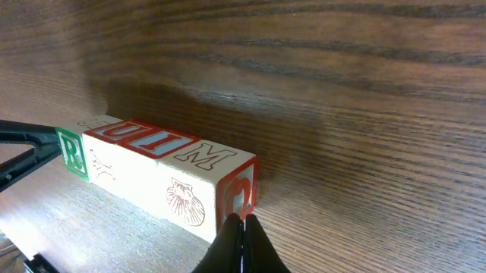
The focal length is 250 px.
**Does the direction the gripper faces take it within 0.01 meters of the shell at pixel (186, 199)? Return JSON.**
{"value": false}

